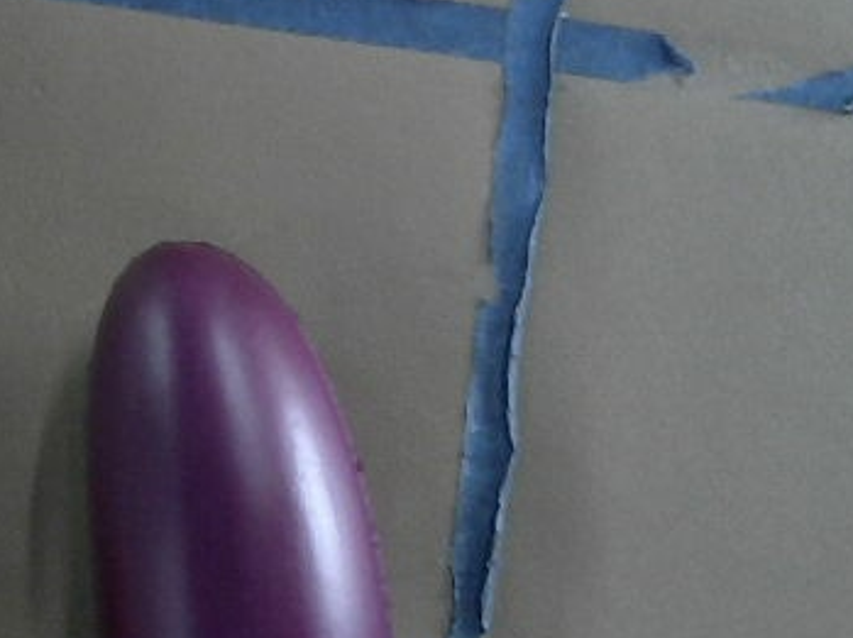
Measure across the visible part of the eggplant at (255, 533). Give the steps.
Actual span ≈ 4.1 cm
Opposite edges: (95, 543), (373, 527)
Apparent span = √((373 - 95)² + (543 - 527)²) = 278 px
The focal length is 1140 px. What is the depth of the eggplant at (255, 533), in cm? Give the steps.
Distance from the camera = focal length × actual span / apparent span = 1140 × 4.1 / 278 = 16.8 cm
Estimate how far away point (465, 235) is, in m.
0.197
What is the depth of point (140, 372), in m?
0.161
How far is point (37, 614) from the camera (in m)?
0.185
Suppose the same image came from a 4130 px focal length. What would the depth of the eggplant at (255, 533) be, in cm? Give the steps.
Distance from the camera = focal length × actual span / apparent span = 4130 × 4.1 / 278 = 60.9 cm
